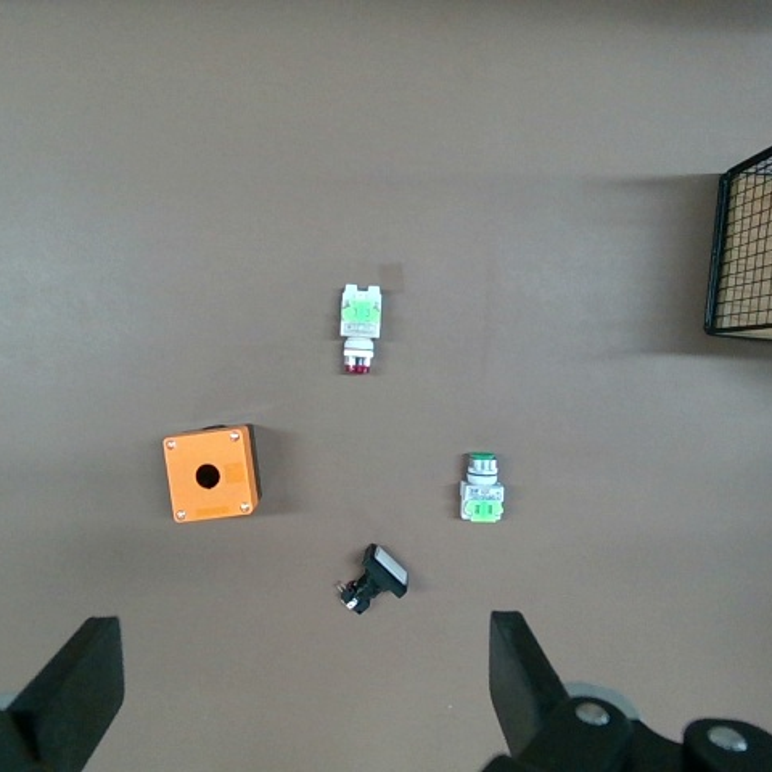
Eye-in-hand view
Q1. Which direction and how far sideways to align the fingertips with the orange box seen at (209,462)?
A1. left by 11.4 cm

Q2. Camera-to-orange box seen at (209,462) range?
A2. 55.4 cm

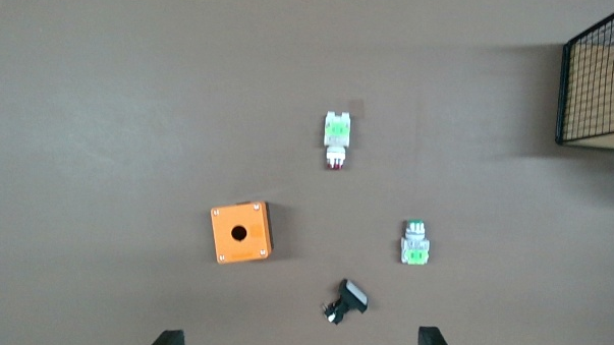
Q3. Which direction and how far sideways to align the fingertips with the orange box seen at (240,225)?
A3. left by 11.3 cm

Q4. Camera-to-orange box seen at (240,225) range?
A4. 54.9 cm

